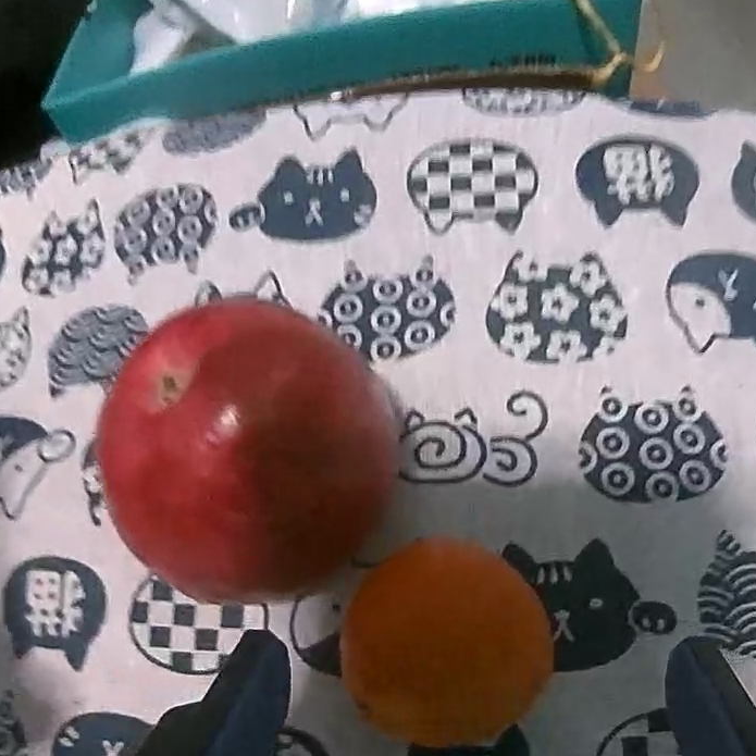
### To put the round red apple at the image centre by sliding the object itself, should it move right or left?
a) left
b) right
b) right

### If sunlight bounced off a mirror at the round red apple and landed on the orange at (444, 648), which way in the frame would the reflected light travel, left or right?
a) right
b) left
a) right

